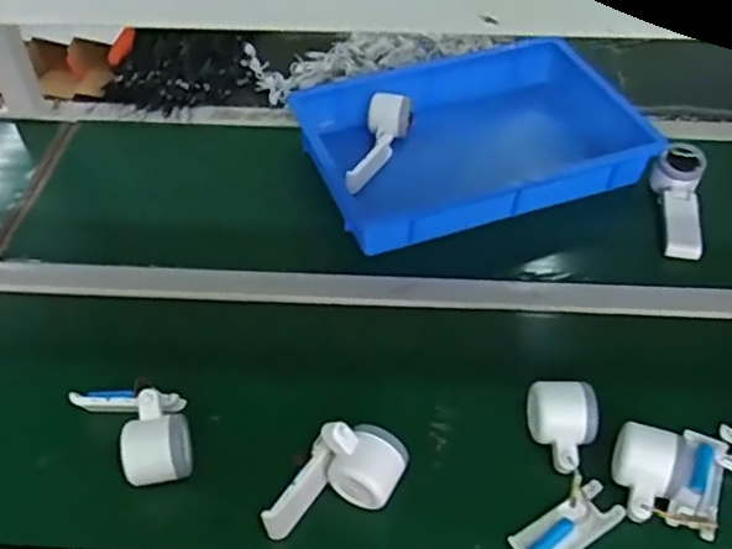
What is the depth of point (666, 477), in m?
0.630
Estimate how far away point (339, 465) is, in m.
0.622
